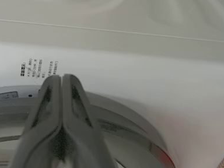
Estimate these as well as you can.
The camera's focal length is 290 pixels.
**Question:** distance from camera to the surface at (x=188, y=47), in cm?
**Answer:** 44.5 cm

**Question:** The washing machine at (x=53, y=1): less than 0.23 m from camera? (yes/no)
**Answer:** no

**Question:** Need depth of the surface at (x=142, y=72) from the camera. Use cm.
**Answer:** 41.8 cm

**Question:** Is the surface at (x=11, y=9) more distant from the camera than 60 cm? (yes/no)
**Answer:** no

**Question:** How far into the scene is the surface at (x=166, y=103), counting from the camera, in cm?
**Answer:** 46.4 cm

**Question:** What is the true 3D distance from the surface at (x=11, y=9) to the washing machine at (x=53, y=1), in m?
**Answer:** 0.076 m

